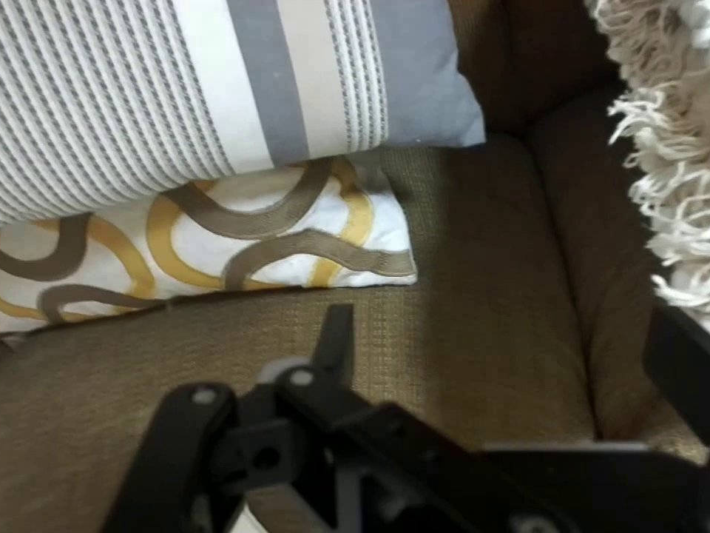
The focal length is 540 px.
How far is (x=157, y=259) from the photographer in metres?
0.43

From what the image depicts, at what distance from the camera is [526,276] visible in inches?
17.17

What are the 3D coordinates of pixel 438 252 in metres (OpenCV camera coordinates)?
(0.070, -0.012, 0.450)

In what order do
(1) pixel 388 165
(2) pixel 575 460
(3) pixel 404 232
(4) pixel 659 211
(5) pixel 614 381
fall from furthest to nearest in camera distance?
(1) pixel 388 165
(3) pixel 404 232
(5) pixel 614 381
(4) pixel 659 211
(2) pixel 575 460

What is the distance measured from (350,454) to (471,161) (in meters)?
0.45

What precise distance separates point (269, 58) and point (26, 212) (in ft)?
0.60

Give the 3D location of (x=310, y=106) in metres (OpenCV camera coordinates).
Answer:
(-0.025, -0.091, 0.313)

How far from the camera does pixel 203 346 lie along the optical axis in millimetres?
478

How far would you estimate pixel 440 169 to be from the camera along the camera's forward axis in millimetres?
498

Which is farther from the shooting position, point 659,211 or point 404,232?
point 404,232

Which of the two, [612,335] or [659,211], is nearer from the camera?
[659,211]

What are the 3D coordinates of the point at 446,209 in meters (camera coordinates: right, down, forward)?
(0.081, -0.050, 0.472)

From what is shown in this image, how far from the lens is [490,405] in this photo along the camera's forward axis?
381mm

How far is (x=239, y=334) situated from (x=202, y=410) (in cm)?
37.2

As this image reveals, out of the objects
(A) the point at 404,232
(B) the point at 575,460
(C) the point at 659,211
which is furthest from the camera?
(A) the point at 404,232

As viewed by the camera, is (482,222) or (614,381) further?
(482,222)

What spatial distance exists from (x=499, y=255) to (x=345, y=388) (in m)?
0.36

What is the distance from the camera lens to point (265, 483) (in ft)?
0.39

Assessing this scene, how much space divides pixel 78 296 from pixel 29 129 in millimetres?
213

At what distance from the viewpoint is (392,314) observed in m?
0.43

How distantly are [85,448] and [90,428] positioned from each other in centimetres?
1.6

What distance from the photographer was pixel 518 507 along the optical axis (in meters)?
0.07

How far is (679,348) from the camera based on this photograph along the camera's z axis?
134mm
